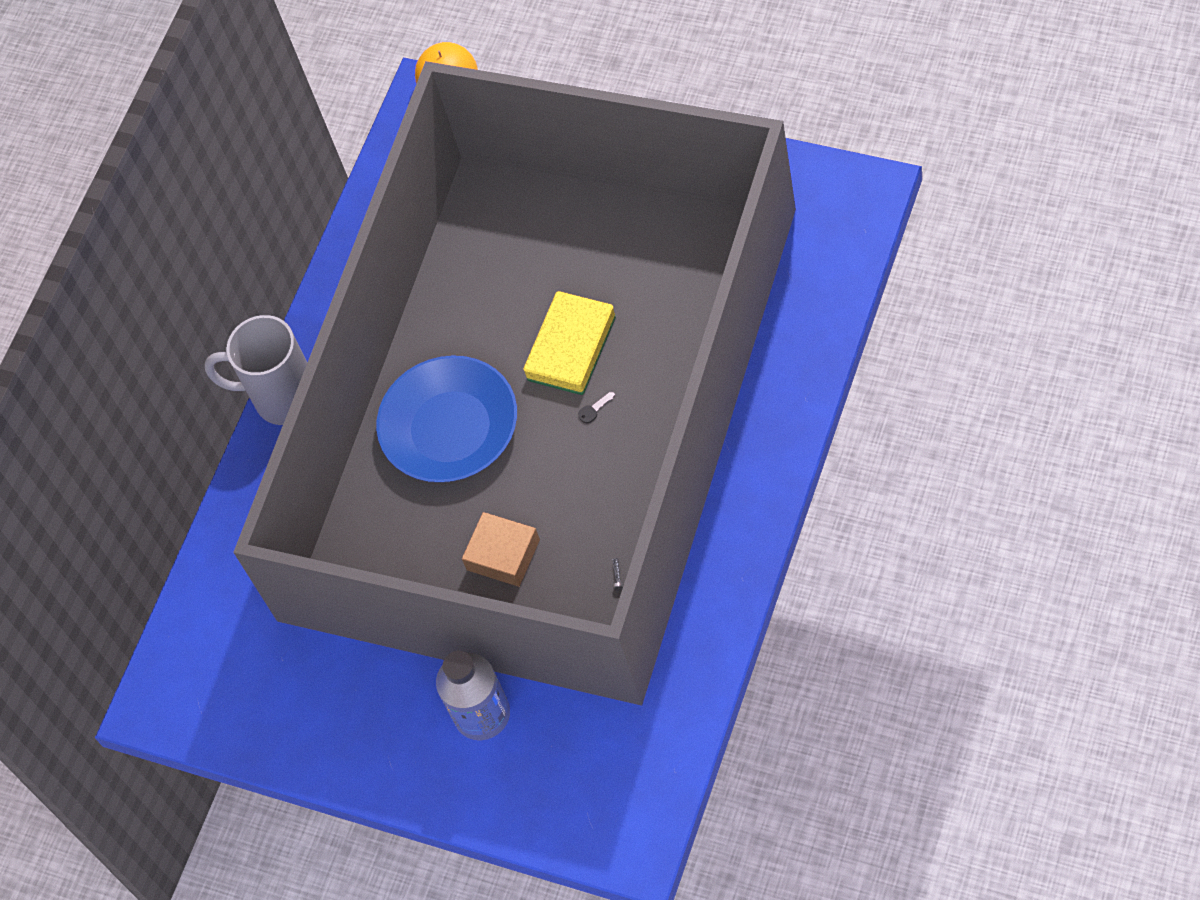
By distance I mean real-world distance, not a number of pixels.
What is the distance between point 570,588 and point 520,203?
48.0 centimetres

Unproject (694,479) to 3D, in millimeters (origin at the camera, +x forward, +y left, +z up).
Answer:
(2604, -96, -30)

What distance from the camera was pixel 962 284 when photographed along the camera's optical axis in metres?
3.596

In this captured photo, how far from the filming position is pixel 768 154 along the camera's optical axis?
265.6 centimetres

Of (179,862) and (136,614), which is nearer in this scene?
(136,614)

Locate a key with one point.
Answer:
[593,409]

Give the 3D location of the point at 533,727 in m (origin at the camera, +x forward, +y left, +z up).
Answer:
(2.584, 0.067, -0.279)

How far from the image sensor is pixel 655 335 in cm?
277.0

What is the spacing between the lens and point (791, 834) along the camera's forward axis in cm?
326.4

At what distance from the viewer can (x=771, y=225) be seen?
2.717m

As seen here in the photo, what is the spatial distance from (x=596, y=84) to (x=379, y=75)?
0.337m

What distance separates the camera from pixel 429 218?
2851 mm

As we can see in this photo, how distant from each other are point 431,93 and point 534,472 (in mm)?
429

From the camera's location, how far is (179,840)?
3325 millimetres

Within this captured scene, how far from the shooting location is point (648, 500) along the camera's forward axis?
2.680m

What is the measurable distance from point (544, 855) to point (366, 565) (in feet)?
1.237

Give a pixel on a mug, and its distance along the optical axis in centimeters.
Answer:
[263,365], 279.9 centimeters

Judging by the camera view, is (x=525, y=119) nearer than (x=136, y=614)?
Yes

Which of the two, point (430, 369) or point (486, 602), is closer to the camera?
point (486, 602)
